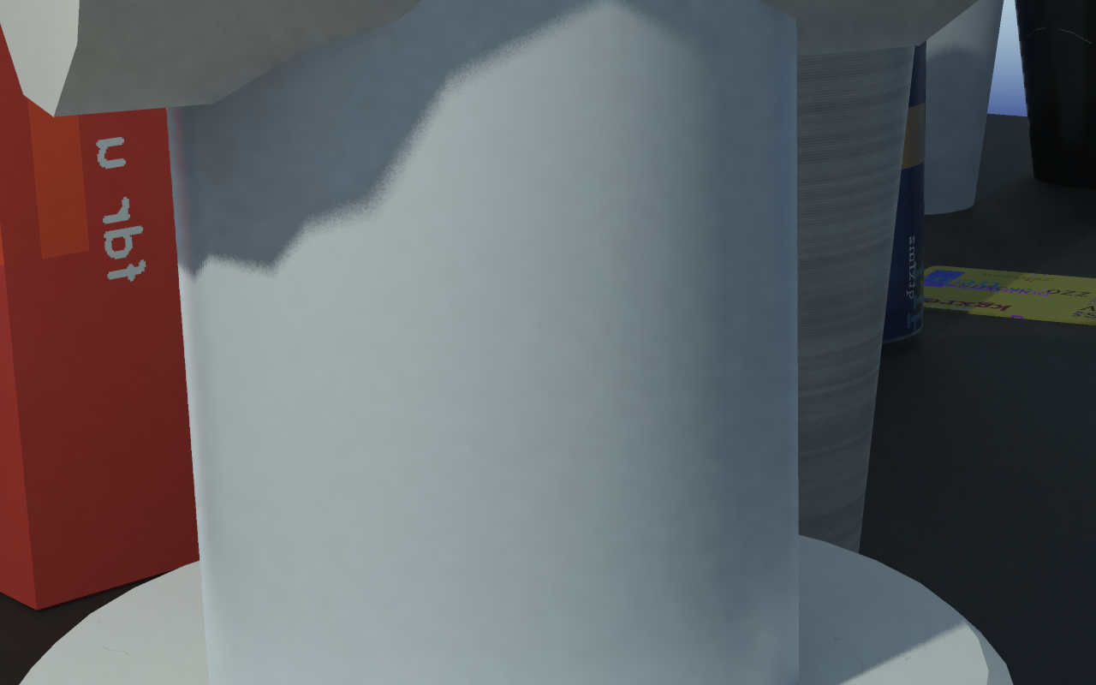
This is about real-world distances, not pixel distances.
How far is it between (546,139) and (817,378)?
17.2 centimetres

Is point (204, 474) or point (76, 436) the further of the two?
point (76, 436)

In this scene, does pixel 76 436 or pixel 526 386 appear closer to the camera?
pixel 526 386

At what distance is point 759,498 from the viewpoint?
0.924 feet

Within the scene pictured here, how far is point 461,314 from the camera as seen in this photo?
0.26m

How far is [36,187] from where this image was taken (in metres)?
0.41

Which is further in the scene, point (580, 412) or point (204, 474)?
point (204, 474)

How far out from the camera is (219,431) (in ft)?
0.92

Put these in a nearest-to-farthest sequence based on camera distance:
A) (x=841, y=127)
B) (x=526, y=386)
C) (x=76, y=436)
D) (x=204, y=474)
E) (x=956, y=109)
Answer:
(x=526, y=386), (x=204, y=474), (x=841, y=127), (x=76, y=436), (x=956, y=109)

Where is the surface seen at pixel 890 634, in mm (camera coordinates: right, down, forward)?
(48, 41, 314)

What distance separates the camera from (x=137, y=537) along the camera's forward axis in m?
0.44

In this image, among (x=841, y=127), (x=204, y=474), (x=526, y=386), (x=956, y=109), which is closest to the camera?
(x=526, y=386)

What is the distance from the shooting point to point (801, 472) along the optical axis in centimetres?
42.0

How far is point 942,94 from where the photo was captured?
2.521ft

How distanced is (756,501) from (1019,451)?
245mm

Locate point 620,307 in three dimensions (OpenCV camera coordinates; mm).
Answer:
(8, -4, 260)

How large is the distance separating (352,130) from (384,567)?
53 mm

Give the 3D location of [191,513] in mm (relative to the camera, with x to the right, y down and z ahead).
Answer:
(-72, 35, 451)

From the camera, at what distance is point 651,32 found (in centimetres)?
25.5

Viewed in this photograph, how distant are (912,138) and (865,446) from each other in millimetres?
176

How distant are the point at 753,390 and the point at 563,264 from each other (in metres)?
0.03

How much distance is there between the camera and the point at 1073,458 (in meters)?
0.51

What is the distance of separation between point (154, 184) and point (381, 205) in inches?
7.32
